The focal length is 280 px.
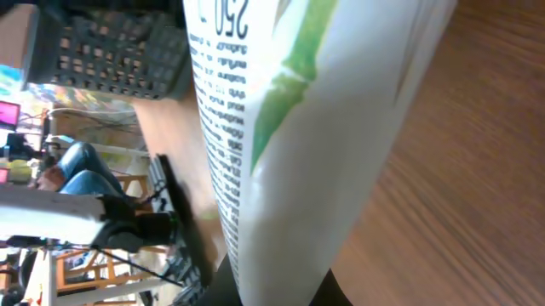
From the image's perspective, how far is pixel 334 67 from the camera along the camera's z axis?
0.169 ft

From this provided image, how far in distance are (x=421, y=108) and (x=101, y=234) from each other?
0.483m

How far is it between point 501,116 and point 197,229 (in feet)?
1.583

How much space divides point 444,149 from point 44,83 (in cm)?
65.6

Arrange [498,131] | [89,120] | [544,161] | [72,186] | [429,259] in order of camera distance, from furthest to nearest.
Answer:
[89,120], [72,186], [429,259], [498,131], [544,161]

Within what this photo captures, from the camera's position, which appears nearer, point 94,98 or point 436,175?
point 436,175

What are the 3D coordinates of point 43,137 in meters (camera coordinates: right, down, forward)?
(-1.669, -0.110, 2.011)

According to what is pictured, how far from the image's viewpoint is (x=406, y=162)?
28.2cm

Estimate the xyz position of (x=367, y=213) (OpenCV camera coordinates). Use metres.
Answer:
(0.107, 0.068, 0.303)

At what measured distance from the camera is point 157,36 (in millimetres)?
538

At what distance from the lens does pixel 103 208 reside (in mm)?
441

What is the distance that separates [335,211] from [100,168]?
1.986 metres

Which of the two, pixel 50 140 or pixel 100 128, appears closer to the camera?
pixel 50 140

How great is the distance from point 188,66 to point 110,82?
0.161 meters

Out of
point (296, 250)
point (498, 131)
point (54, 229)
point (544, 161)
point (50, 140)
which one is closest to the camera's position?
point (296, 250)

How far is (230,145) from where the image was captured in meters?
0.060

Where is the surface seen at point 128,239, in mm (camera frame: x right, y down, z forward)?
(-238, 147, 461)

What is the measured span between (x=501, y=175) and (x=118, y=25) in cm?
58.3

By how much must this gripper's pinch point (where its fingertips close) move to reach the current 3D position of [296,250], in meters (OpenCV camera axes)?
(0.007, -0.011, -0.029)

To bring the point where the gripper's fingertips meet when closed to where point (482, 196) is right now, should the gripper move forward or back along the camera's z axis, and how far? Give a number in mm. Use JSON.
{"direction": "forward", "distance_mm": 140}

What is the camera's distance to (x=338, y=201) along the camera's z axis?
0.213ft

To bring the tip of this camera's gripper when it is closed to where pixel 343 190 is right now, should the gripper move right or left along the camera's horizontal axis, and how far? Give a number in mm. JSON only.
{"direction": "right", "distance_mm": 17}

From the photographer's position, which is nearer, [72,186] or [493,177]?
[493,177]

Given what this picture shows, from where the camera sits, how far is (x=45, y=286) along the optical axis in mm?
1310

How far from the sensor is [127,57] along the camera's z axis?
0.541 metres

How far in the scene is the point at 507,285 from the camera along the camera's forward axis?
0.708 ft

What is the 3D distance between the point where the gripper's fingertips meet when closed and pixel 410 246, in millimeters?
228
